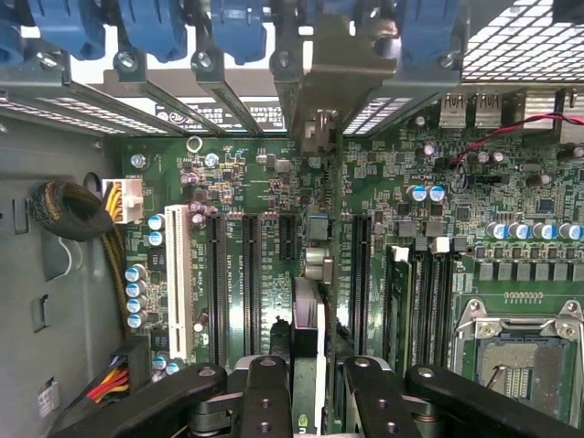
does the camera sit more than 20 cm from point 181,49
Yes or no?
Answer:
No.
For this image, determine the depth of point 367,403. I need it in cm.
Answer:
8
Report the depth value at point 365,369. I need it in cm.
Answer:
10
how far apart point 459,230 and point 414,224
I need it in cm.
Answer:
3
